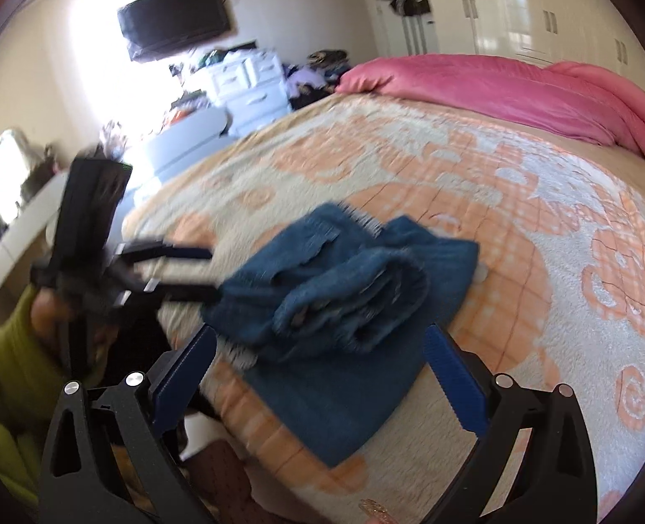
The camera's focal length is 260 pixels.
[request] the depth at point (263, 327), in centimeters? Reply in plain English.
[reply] Looks like 19.2 cm.
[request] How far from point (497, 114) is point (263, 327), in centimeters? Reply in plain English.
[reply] That's roughly 82.6 cm.
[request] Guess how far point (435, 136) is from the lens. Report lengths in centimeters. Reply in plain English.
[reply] Its depth is about 46.7 cm.
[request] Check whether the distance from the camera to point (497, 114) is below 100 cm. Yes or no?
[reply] yes
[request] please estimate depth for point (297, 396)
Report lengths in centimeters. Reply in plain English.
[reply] Estimated at 18.0 cm.
